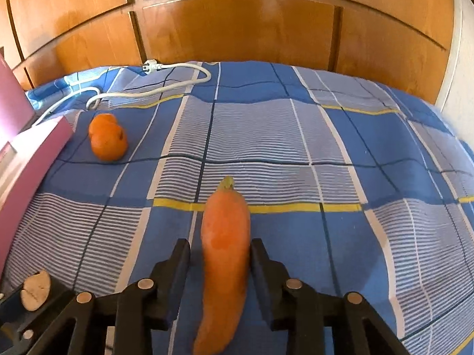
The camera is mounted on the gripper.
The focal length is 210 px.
**Question:** With the blue checked cloth at pixel (341, 162) as the reference, is the long orange carrot to its left or right in the image?
**Answer:** Left

**Question:** Is the long orange carrot under 50 mm across?
**Answer:** Yes

**Question:** To get to the long orange carrot, which way along the depth axis does the blue checked cloth at pixel (341, 162) move, closer to the camera or farther from it?
**Answer:** Closer

**Question:** To land on the blue checked cloth at pixel (341, 162), should the long orange carrot move up or down on screen?
**Answer:** Up

